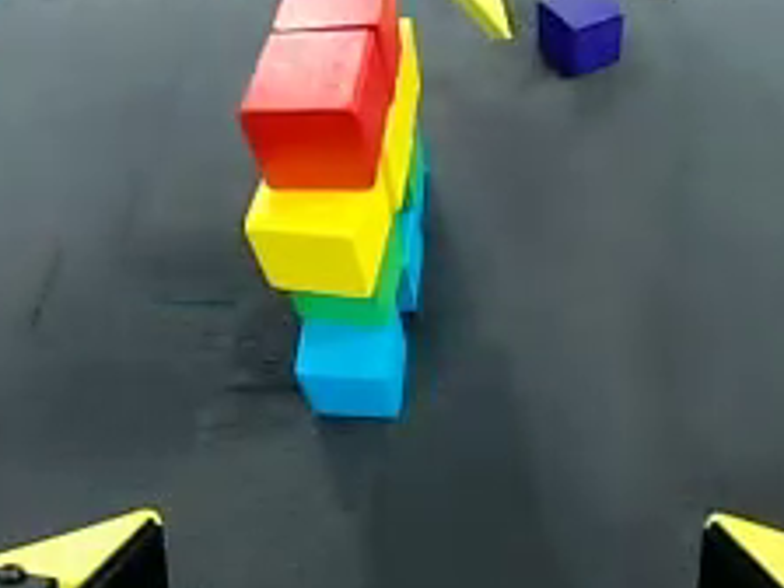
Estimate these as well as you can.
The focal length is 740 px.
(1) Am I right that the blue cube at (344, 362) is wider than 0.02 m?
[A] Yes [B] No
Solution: A
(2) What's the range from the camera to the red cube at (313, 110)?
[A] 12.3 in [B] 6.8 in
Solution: B
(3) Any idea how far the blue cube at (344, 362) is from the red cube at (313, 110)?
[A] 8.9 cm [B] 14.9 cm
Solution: A
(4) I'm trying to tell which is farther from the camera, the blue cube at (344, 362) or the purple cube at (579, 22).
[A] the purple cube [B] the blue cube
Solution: A
